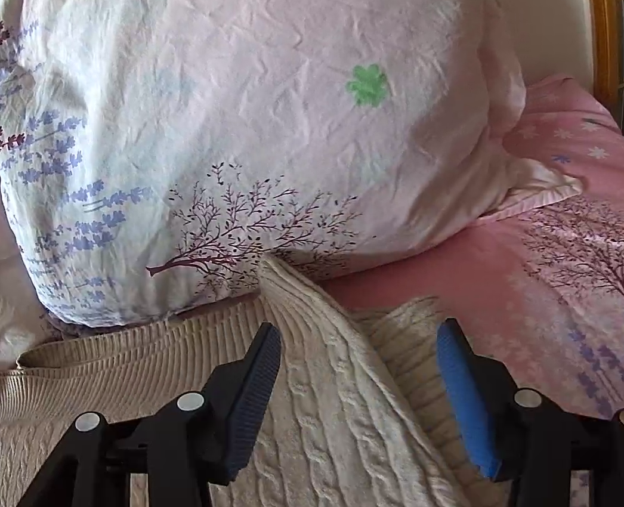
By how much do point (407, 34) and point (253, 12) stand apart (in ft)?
0.28

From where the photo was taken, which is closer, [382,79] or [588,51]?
[382,79]

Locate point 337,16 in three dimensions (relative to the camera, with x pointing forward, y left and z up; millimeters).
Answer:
(165, -10, 124)

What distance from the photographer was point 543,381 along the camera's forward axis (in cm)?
15.4

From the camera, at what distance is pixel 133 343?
27.5 centimetres

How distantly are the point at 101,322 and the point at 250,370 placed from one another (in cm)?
24.4

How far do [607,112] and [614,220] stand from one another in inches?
8.42

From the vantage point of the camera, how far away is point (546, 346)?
6.60 inches

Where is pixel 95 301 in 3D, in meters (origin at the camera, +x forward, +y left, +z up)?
(0.244, 0.166, -0.038)

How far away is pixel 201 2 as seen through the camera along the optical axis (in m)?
0.16

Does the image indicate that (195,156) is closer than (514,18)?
Yes

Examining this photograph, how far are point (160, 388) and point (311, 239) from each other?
0.490ft

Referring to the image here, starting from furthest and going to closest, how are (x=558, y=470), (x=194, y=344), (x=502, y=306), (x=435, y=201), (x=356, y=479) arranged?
(x=194, y=344) → (x=435, y=201) → (x=502, y=306) → (x=356, y=479) → (x=558, y=470)

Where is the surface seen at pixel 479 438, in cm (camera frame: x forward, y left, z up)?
(7.1, -3.7, -4.4)

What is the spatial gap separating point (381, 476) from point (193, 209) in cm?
17.3

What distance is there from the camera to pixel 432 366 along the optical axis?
0.546 ft

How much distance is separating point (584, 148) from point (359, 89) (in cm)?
26.1

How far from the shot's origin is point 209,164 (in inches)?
7.66

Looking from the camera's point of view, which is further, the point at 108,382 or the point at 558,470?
the point at 108,382

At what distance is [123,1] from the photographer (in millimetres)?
160

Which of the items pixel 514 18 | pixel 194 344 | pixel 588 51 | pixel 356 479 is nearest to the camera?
pixel 356 479

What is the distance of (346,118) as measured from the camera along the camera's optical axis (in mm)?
184

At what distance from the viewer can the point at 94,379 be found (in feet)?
0.85
